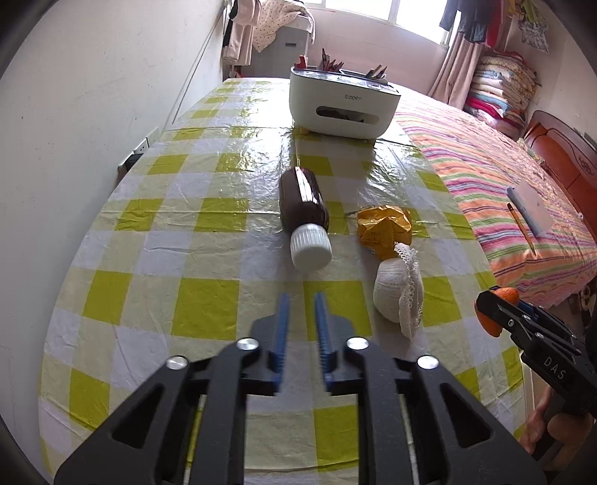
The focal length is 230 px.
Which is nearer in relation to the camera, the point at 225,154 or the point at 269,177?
the point at 269,177

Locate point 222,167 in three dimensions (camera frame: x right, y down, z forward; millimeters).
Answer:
(-110, -112, 306)

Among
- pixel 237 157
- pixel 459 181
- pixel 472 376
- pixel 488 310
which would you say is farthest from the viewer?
pixel 459 181

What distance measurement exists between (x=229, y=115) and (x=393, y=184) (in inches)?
14.76

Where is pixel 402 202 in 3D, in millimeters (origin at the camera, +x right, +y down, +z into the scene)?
(148, -62, 303)

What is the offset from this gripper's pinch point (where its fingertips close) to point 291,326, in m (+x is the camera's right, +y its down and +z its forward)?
(-0.007, 0.032, 0.050)

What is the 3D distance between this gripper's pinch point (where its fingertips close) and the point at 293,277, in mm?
80

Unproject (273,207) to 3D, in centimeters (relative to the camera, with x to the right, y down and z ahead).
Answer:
(-3.0, -4.3, 26.4)

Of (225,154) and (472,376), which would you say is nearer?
(472,376)

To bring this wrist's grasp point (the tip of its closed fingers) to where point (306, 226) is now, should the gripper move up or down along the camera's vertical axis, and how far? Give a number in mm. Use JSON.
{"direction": "up", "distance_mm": 49}

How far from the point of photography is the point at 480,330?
18.6cm

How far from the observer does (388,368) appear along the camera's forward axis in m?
0.061

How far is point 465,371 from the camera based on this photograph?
0.157 m

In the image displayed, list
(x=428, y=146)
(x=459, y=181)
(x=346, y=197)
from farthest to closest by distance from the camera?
(x=428, y=146)
(x=459, y=181)
(x=346, y=197)

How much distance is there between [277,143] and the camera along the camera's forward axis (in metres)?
0.366

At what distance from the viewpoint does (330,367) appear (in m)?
0.070

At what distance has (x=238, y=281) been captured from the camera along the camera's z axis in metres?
0.200

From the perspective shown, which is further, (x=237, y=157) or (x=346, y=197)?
(x=237, y=157)

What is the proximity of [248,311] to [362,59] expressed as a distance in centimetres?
274.3

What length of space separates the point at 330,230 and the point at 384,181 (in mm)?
151

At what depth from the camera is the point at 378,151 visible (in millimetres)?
397

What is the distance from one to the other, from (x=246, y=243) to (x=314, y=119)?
10.47 inches

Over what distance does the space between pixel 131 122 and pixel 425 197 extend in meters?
0.767

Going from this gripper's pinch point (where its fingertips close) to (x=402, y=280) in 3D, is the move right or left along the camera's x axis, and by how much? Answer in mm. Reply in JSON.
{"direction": "right", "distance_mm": 77}

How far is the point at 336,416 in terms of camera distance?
0.136 meters

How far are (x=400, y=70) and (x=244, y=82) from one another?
90.86 inches

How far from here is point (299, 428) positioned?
0.420 feet
